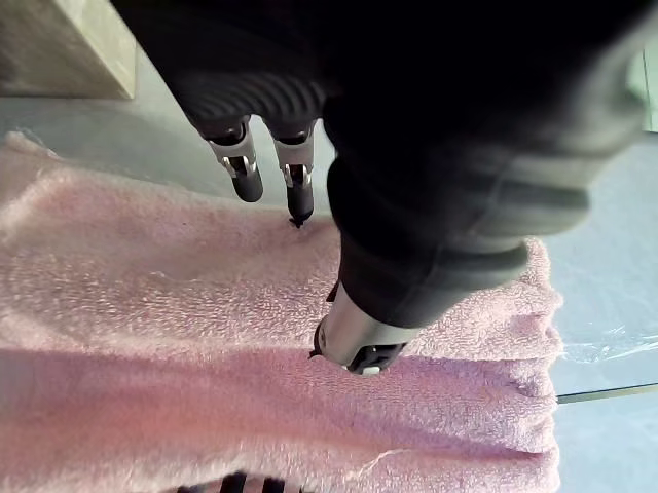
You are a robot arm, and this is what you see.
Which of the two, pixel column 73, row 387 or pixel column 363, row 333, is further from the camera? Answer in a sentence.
Between pixel column 73, row 387 and pixel column 363, row 333, the one lying at greater depth is pixel column 73, row 387.
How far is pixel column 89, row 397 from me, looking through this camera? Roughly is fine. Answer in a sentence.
Looking through the camera, pixel column 89, row 397 is about 0.14m away.
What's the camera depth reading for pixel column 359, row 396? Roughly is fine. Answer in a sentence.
Seen from the camera, pixel column 359, row 396 lies at a depth of 0.17m.
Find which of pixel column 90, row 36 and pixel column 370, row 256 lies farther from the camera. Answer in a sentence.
Looking at pixel column 90, row 36 and pixel column 370, row 256, the one further back is pixel column 90, row 36.
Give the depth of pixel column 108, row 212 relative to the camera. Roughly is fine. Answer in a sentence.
In this image, the depth of pixel column 108, row 212 is roughly 0.16m.
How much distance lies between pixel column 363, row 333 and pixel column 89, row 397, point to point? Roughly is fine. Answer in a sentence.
distance from pixel column 363, row 333 to pixel column 89, row 397 is roughly 0.14m
